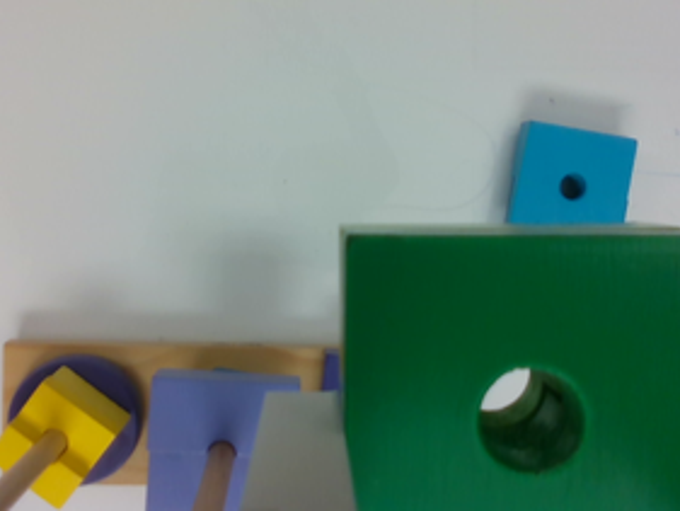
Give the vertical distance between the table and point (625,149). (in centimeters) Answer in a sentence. Point (625,149) is 2.4 cm above the table.
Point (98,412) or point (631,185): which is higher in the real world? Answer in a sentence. Of point (98,412) and point (631,185), point (98,412) is higher.
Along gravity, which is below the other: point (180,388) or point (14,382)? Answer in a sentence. The one that's lower is point (14,382).
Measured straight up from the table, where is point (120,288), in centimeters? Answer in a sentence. Relative to the table, the height of point (120,288) is 0.0 cm.
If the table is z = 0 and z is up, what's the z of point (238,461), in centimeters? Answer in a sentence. Measured up from the table, point (238,461) is at 8.8 cm.
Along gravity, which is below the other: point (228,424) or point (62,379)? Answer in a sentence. Of point (228,424) and point (62,379), point (62,379) is lower.
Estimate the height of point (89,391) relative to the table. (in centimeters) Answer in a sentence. Relative to the table, the height of point (89,391) is 4.7 cm.
